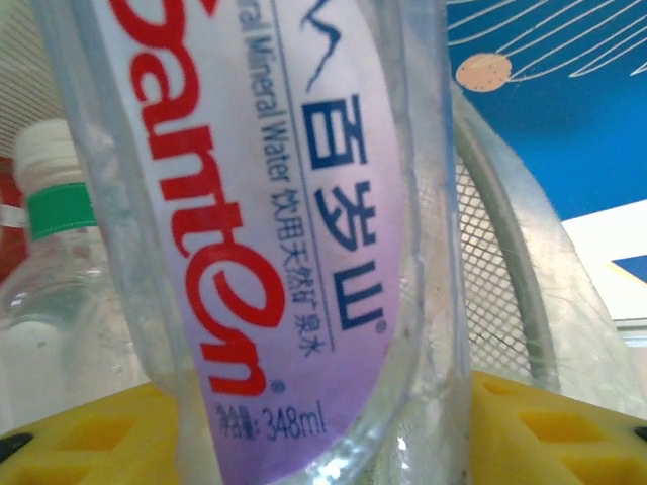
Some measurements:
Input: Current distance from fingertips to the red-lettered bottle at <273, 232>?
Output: roughly 5.4 centimeters
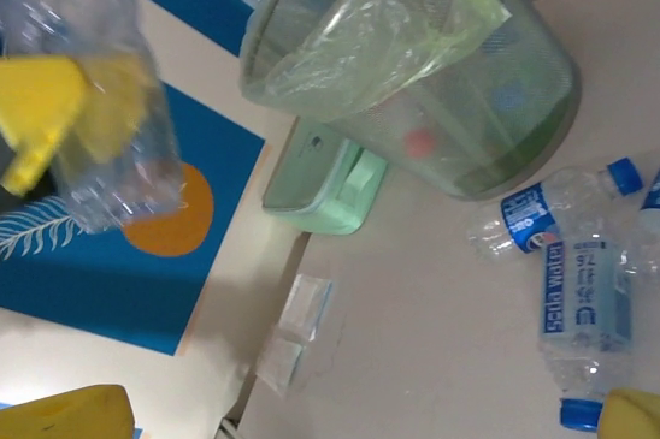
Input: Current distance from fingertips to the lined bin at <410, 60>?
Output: roughly 33.2 centimeters
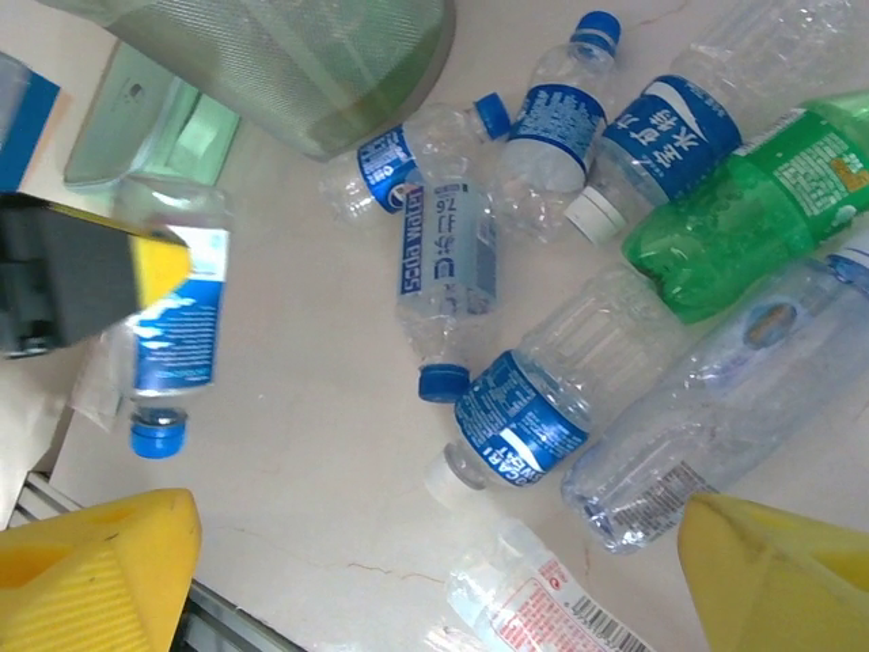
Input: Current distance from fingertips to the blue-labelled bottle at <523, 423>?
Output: roughly 17.9 centimeters
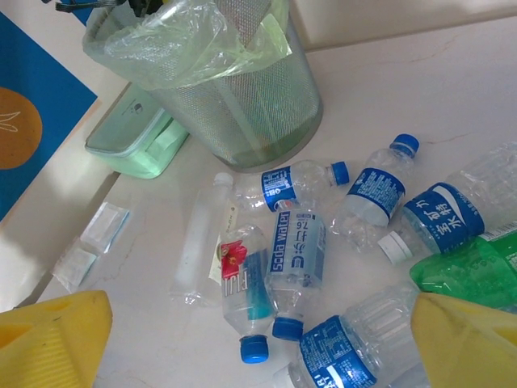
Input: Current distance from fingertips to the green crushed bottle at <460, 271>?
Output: roughly 24.7 centimeters
